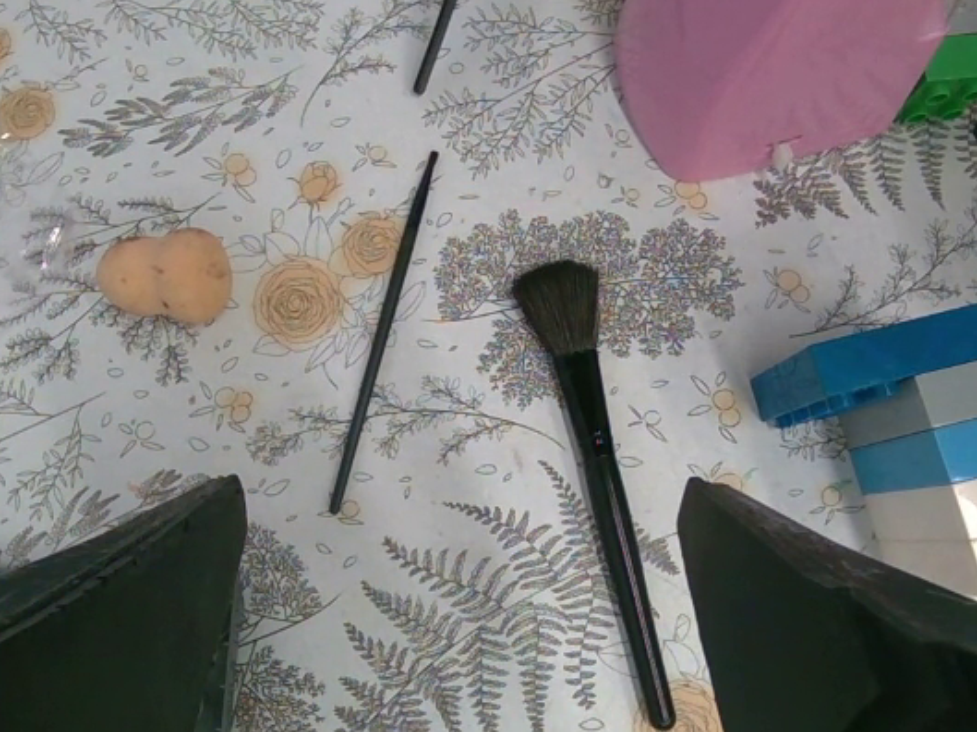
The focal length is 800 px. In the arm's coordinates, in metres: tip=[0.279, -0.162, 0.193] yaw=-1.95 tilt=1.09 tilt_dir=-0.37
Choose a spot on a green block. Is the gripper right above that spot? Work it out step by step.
Green block: at (961, 76)
Going straight down, the gripper lands at: (465, 541)
Gap right in the image ~ 0.205 m
Gap up in the image ~ 0.188 m
Image right, in the arm's axes = (cos(yaw), sin(yaw)) = (cos(-1.95), sin(-1.95)) = (-0.370, -0.929)
Image up, in the arm's axes = (-sin(yaw), cos(yaw)) = (0.929, -0.370)
Move = gap right * image right + gap up * image up = 0.205 * (-0.370, -0.929) + 0.188 * (0.929, -0.370) = (0.099, -0.260) m
Target = tip + move = (0.279, -0.162) + (0.099, -0.260) = (0.378, -0.422) m
Length of the move = sqrt(0.099**2 + (-0.260)**2) = 0.278 m
Lined up (within 0.02 m)? 0.278 >= 0.02, so no
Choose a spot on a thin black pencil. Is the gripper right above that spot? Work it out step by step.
Thin black pencil: at (416, 206)
Going straight down, the gripper lands at: (465, 541)
Gap right in the image ~ -0.022 m
Gap up in the image ~ 0.145 m
Image right, in the arm's axes = (cos(yaw), sin(yaw)) = (cos(-1.95), sin(-1.95)) = (-0.370, -0.929)
Image up, in the arm's axes = (-sin(yaw), cos(yaw)) = (0.929, -0.370)
Move = gap right * image right + gap up * image up = -0.022 * (-0.370, -0.929) + 0.145 * (0.929, -0.370) = (0.143, -0.033) m
Target = tip + move = (0.279, -0.162) + (0.143, -0.033) = (0.422, -0.195) m
Length of the move = sqrt(0.143**2 + (-0.033)**2) = 0.147 m
Lined up (within 0.02 m)? 0.147 >= 0.02, so no
